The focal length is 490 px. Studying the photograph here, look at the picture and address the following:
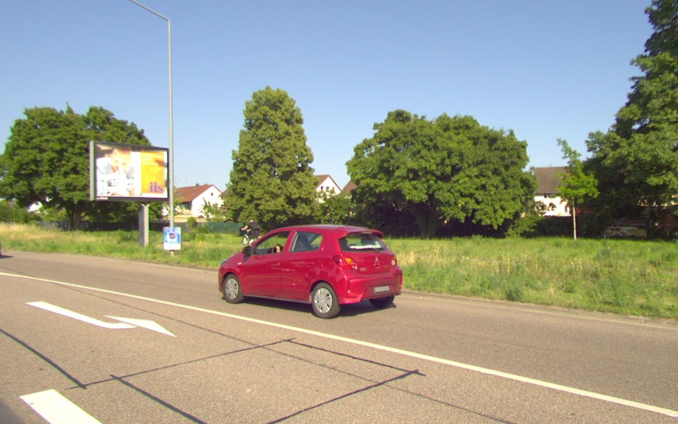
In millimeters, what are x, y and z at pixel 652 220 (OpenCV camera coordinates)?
(27528, 753, 40613)

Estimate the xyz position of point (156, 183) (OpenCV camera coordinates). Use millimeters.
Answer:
(-9601, -1493, 26646)

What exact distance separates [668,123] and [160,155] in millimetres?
32098

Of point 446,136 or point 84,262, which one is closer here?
point 84,262

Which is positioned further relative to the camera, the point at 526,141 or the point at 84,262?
the point at 526,141

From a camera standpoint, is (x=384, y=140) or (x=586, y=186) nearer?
(x=586, y=186)

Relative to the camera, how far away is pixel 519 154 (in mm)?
36350

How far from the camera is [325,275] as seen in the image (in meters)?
7.58

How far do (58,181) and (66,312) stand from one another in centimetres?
5315

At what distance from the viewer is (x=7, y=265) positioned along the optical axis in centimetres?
1967

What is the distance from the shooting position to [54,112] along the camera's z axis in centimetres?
6191

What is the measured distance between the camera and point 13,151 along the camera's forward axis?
179 feet

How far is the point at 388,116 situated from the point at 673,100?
21.9 m

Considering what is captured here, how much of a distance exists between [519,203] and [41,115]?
180 feet

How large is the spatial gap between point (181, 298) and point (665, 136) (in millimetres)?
31648

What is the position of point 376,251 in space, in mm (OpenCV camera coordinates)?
(562, 556, 7086)

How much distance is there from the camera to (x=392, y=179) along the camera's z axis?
37.0 m

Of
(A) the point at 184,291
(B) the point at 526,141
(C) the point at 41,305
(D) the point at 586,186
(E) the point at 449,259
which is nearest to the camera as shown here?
(E) the point at 449,259

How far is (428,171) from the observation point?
3508cm

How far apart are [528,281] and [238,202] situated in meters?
41.2

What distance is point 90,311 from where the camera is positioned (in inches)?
343

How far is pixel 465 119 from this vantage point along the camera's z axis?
124 ft

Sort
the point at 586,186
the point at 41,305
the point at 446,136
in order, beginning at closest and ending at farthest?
1. the point at 41,305
2. the point at 586,186
3. the point at 446,136
